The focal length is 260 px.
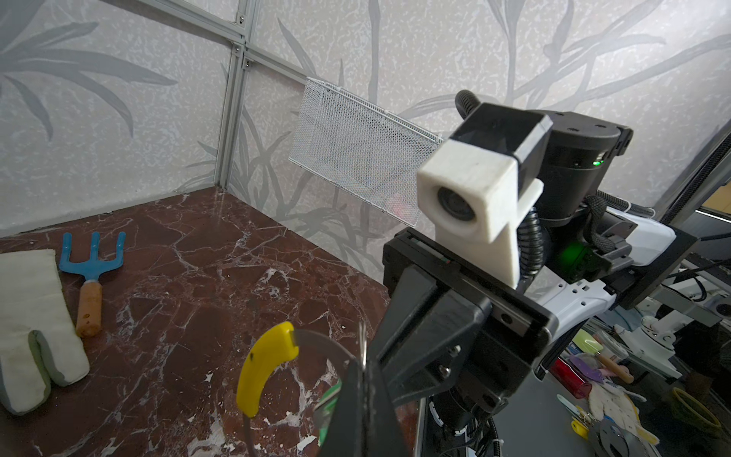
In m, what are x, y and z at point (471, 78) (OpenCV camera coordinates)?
(0.234, -0.304, 0.559)

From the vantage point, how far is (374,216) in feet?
2.361

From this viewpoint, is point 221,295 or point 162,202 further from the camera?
point 162,202

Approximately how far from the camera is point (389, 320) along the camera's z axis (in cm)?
13.8

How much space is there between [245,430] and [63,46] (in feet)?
1.992

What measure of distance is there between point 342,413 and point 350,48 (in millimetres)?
704

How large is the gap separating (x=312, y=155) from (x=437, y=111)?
325mm

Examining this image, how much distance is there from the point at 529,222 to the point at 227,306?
19.07 inches

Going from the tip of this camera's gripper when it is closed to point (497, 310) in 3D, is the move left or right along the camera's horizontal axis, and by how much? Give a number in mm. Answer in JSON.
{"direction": "right", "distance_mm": 75}

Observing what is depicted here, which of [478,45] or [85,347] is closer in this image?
[85,347]

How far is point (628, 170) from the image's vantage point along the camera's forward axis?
0.525 m

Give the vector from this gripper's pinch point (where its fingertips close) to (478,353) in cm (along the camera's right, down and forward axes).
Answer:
(6.9, 1.9, 5.7)

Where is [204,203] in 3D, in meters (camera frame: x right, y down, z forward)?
(-0.421, -0.058, 0.675)

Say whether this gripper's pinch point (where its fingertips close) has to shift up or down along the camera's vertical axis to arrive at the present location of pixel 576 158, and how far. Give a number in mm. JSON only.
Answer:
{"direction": "up", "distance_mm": 88}

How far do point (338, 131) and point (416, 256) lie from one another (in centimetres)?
54.9

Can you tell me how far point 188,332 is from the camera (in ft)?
1.298

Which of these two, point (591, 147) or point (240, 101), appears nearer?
point (591, 147)

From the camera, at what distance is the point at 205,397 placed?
1.113 feet

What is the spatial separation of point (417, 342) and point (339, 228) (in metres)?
0.647

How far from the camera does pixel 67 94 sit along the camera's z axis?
0.434 metres

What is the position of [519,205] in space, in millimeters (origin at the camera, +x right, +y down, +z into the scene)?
(68, -9, 111)

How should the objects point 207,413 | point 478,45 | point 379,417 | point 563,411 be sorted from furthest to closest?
1. point 563,411
2. point 478,45
3. point 207,413
4. point 379,417

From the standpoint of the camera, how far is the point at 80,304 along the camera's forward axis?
350mm

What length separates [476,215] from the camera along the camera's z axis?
0.095m

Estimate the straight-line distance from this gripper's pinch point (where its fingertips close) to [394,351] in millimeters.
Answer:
39

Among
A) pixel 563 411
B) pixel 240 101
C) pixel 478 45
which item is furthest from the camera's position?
pixel 240 101

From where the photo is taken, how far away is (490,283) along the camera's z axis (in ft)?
0.482
